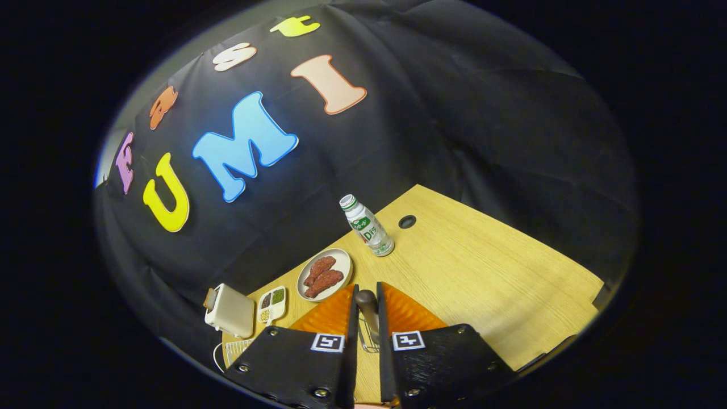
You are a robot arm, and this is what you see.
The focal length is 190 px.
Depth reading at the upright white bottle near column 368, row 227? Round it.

40 centimetres

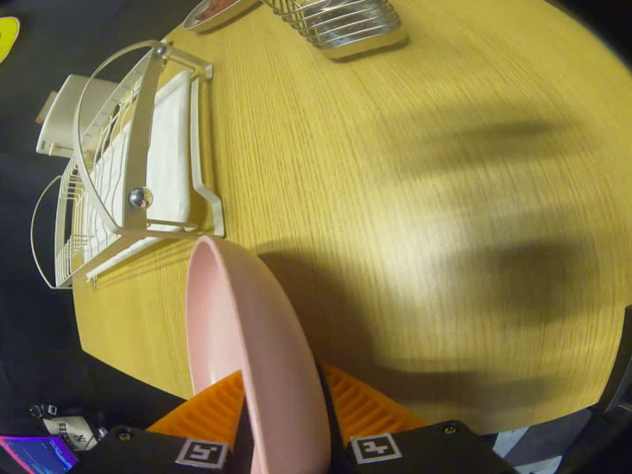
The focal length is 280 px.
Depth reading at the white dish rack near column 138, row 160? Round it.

17 centimetres

